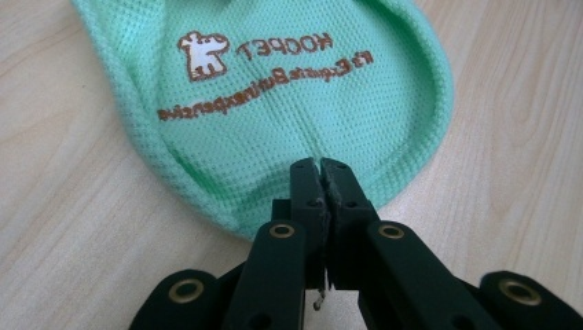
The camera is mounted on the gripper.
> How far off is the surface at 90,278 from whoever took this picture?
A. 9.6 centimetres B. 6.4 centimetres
A. 9.6 centimetres
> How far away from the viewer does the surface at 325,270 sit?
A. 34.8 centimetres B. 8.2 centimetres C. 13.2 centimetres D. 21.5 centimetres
B. 8.2 centimetres
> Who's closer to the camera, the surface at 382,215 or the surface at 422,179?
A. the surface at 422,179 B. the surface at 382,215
B. the surface at 382,215
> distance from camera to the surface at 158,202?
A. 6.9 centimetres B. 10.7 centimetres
B. 10.7 centimetres
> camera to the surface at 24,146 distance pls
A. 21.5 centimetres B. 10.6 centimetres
B. 10.6 centimetres
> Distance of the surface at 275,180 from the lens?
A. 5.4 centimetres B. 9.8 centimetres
B. 9.8 centimetres
